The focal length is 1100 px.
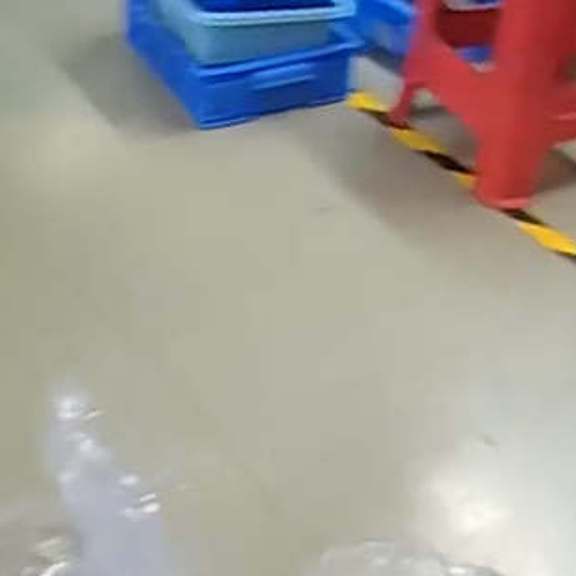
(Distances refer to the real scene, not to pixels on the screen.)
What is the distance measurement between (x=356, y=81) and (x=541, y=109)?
357 mm

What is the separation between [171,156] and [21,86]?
17.25 inches

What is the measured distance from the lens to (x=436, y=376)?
1434 millimetres

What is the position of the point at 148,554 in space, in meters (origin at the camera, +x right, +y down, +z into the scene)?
(-0.108, 0.206, 0.855)

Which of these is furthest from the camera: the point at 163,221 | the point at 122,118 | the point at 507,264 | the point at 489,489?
the point at 122,118

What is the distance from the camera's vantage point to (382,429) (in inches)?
57.84

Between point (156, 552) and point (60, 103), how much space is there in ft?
4.194

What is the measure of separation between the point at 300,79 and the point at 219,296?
41.3cm

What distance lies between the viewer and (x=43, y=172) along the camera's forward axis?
1.800 meters

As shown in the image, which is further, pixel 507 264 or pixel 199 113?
pixel 199 113

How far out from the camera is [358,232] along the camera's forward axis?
1.556 m

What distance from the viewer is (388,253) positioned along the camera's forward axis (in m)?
1.538

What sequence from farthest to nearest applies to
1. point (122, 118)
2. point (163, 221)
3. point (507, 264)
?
point (122, 118) > point (163, 221) > point (507, 264)

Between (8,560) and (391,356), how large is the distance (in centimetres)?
58.8

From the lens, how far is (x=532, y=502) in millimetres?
1335

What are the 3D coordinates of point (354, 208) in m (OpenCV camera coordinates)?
(0.096, -0.116, 1.594)

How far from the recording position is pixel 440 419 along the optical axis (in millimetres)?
1412

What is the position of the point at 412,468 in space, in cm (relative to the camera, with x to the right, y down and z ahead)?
(16.2, 23.5, 143.8)

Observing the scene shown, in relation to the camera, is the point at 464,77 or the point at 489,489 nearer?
the point at 489,489

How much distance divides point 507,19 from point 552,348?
464 millimetres

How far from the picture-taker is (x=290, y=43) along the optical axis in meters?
1.772

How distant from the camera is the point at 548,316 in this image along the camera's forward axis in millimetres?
1530

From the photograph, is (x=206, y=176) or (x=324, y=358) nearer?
(x=324, y=358)
